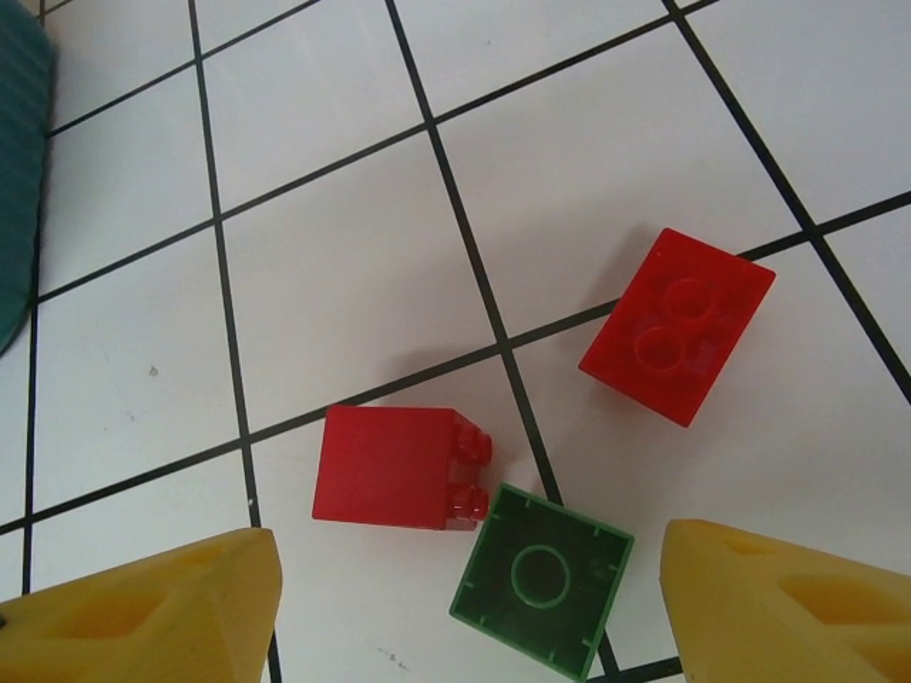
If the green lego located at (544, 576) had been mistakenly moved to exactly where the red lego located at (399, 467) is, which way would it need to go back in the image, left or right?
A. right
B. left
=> A
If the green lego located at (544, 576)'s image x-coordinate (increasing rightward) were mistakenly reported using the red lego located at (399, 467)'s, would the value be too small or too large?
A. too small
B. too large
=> A
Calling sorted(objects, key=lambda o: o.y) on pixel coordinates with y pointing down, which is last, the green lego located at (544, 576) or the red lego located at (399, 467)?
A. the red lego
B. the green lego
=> B
